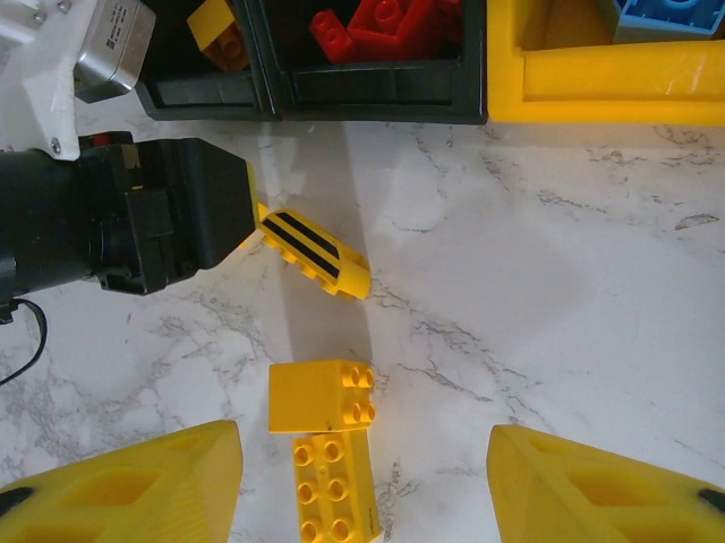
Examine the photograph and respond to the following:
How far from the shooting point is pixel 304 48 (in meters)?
0.250

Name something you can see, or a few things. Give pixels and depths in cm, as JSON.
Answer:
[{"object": "marble table", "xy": [566, 284], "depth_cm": 19.6}, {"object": "bins", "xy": [374, 104], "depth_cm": 22.2}]

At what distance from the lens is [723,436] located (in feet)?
0.527

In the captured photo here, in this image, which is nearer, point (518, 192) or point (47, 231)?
point (47, 231)

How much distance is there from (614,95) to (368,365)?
0.157 metres

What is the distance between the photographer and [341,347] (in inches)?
9.32

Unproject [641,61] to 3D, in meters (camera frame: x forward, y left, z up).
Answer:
(0.161, -0.102, 0.078)

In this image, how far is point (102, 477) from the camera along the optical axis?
0.069 meters

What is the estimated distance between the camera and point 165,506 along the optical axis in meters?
0.061

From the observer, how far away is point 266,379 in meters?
0.252

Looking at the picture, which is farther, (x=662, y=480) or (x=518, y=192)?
(x=518, y=192)

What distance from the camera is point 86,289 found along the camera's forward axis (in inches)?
13.61

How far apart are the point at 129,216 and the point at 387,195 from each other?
5.16 inches

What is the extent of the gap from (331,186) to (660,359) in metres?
0.186

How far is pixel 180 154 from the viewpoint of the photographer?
194 mm

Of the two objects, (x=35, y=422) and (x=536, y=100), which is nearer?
(x=536, y=100)

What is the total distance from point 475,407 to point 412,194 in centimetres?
11.4

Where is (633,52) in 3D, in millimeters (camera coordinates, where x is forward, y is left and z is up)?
(161, -99, 81)
